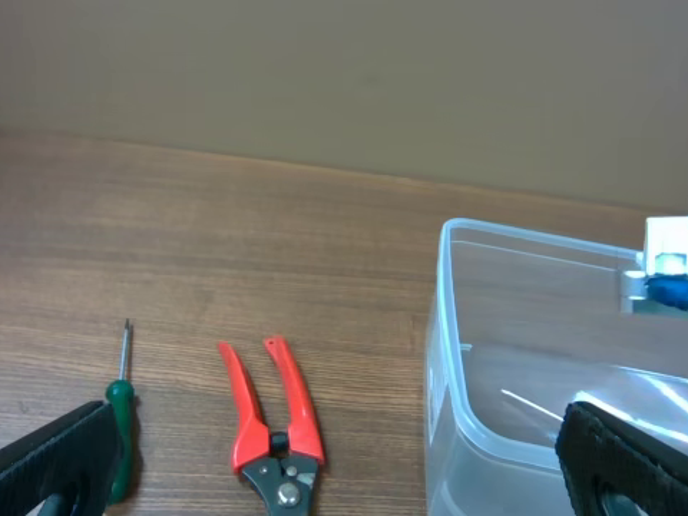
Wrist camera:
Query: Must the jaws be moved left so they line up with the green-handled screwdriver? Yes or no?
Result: yes
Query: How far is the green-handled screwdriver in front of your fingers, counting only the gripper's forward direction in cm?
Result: 14.1 cm
